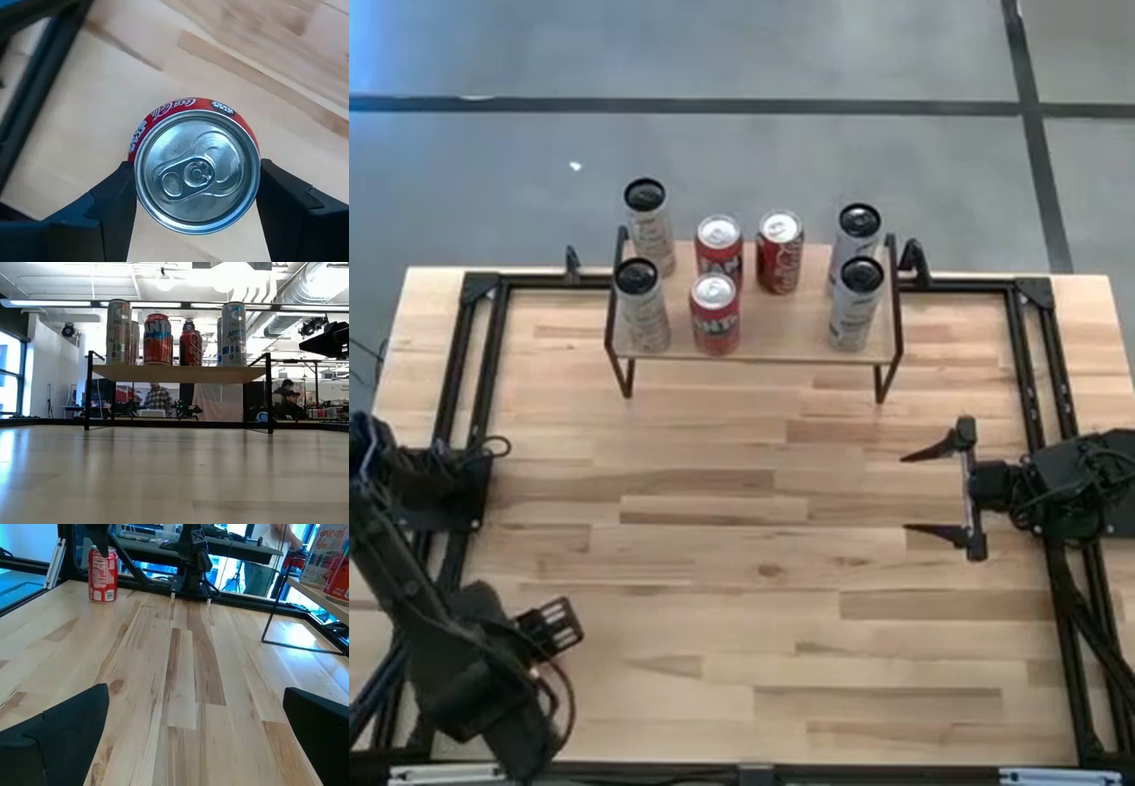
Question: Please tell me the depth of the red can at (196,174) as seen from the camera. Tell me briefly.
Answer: Measured from the camera, the red can at (196,174) is 3.6 inches away.

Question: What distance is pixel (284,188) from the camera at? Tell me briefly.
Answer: From where the picture was taken, pixel (284,188) is about 3.1 inches away.

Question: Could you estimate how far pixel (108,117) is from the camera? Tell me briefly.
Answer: The distance between the lens and pixel (108,117) is 8.4 inches.

